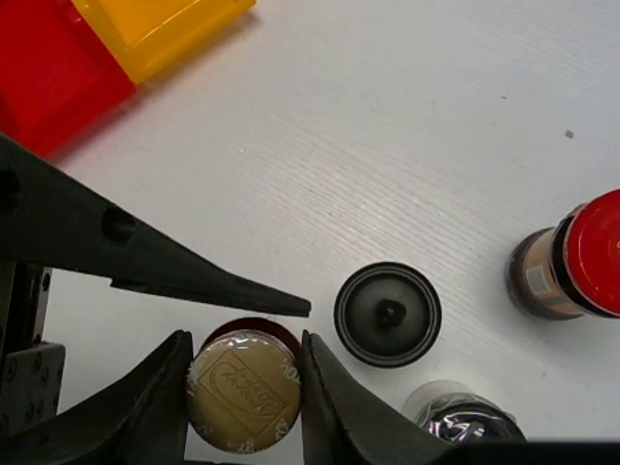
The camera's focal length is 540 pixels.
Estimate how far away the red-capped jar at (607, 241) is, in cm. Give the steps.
True span ≈ 6.2 cm
Endpoints: (606, 194), (609, 316)
Span in pixels = √((609 - 606)² + (316 - 194)²) = 122 px
Depth = focal length × true span / span in pixels = 540 × 6.2 / 122 = 27.4 cm
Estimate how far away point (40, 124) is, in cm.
43.0
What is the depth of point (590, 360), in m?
0.39
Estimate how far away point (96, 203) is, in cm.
12.1
